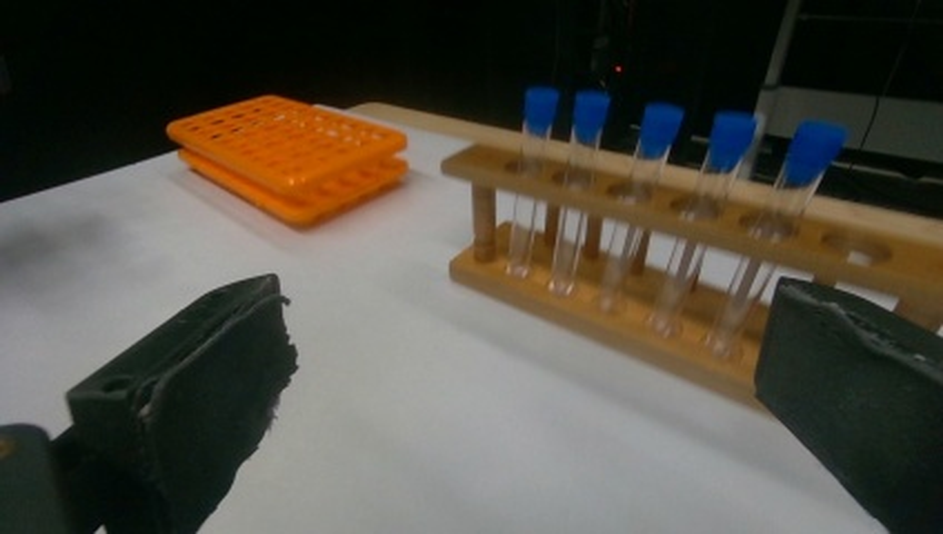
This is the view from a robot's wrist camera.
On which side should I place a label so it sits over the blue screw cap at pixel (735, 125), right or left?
Right

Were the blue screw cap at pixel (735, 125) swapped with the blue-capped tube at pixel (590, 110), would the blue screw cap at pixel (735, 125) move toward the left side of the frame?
Yes

